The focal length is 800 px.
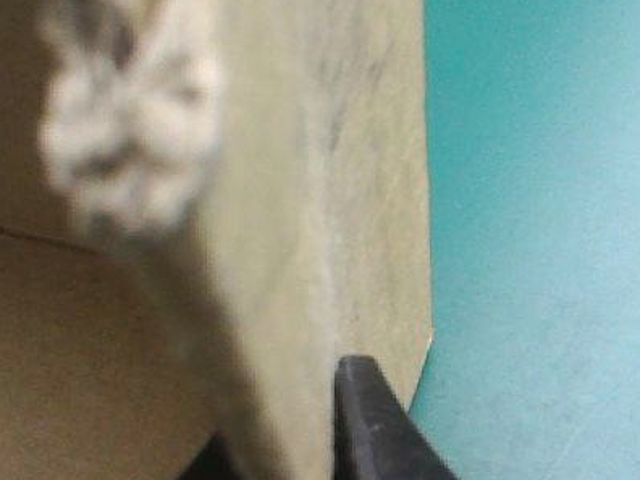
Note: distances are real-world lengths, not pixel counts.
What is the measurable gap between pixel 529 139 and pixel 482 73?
0.033 metres

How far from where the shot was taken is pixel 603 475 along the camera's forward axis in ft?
0.696

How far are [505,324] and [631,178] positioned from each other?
2.50 inches

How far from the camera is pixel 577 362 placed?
8.95 inches

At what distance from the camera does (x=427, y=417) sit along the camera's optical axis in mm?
226

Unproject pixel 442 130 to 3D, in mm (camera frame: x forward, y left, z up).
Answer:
(274, -42, 38)

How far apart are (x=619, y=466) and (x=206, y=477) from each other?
6.27 inches

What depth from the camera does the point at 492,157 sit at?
0.868ft

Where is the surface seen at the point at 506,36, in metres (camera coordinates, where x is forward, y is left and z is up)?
(0.288, -0.068, 0.074)

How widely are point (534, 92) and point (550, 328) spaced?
0.087m

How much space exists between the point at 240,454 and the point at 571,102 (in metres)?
0.216

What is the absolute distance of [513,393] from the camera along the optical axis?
8.89 inches

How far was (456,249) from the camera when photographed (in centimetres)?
25.1

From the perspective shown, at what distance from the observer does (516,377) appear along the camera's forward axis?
0.228 m

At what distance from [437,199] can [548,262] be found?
0.133ft

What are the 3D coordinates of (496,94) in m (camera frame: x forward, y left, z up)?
(0.277, -0.061, 0.051)

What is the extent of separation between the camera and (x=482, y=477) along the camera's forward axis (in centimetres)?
21.6

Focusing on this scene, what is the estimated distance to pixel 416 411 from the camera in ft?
0.747
